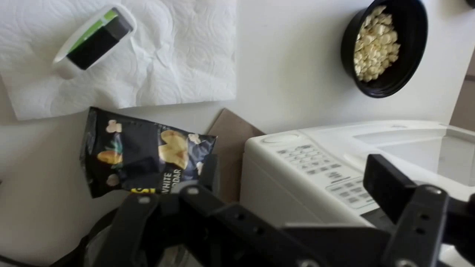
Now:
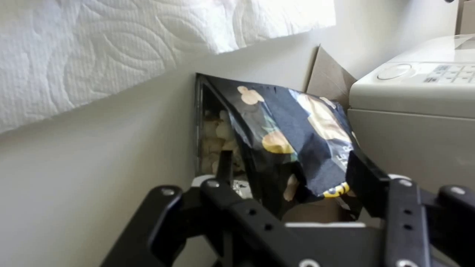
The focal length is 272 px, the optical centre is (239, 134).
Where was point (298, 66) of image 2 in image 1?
[203, 118]
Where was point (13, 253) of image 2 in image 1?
[18, 163]
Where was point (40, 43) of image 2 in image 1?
[43, 93]
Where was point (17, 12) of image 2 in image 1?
[37, 82]
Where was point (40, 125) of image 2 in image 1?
[38, 120]
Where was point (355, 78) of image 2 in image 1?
[266, 134]
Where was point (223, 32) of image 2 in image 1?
[127, 99]
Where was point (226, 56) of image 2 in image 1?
[143, 106]
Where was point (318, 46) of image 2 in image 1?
[223, 108]
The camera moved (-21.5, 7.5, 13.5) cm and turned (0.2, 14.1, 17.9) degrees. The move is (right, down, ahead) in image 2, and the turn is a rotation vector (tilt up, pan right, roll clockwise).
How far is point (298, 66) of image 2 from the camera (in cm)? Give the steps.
Same point in image 1: (203, 118)
Lens distortion: small
With the camera's turn undone = (203, 118) rotated by (-0.2, -14.1, -17.9) degrees = (129, 141)
Parallax in x = 129 − 298 = -169 px
Pixels from centre = 129 − 239 = -110 px
Depth = (focal length × move right − pixels from centre × move ahead) / parallax = (272 × (-21.5) − (-110) × 13.5) / (-169) = (-5848 − (-1485)) / (-169) = -4363 / (-169) = 25.8 cm
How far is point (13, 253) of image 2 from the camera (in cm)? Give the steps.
Same point in image 1: (18, 163)
Lens distortion: small
With the camera's turn undone = (18, 163) rotated by (-0.2, -14.1, -17.9) degrees = (-95, 270)
Parallax in x = -95 − 13 = -108 px
Pixels from centre = -95 − 239 = -334 px
Depth = (focal length × move right − pixels from centre × move ahead) / parallax = (272 × (-21.5) − (-334) × 13.5) / (-108) = (-5848 − (-4509)) / (-108) = -1339 / (-108) = 12.4 cm
